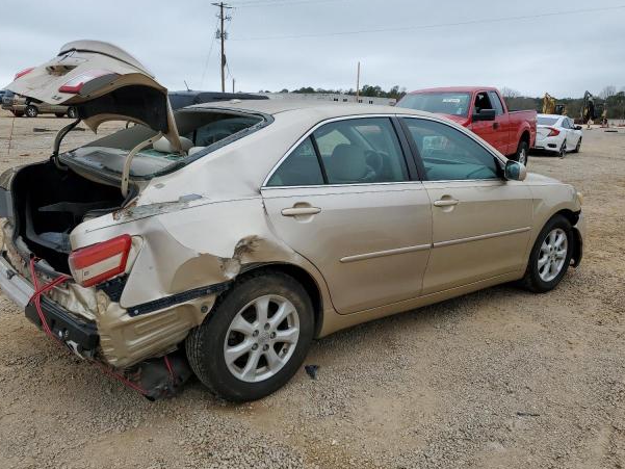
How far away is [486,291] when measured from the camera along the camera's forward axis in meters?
4.70

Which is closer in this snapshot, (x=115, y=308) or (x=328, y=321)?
(x=115, y=308)

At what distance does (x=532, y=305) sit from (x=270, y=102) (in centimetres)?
267

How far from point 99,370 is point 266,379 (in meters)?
1.05

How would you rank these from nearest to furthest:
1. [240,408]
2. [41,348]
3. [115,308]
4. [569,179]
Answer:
[115,308] → [240,408] → [41,348] → [569,179]

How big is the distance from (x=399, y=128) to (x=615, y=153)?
18.6 meters

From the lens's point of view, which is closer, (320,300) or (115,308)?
(115,308)

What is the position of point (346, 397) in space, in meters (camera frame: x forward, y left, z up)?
(3.03, -0.19, -0.92)

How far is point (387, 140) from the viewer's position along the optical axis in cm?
355

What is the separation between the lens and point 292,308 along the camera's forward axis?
9.70 feet

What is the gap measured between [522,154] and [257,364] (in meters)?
11.5

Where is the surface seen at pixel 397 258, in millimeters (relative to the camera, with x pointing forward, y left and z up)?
(3359, -530, -149)

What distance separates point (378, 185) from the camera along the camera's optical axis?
131 inches

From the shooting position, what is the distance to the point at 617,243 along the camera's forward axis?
643 cm

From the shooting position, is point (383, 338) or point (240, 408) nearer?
point (240, 408)

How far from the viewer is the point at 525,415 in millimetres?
2902

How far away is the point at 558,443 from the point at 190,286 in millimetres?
1967

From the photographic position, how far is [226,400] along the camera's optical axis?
2.90 meters

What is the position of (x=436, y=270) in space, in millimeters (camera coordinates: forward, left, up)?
(3645, -835, -246)

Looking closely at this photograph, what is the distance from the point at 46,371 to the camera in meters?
3.19

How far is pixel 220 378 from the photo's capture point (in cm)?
273

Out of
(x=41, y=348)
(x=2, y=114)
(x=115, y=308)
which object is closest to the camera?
(x=115, y=308)

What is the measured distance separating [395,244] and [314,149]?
769mm
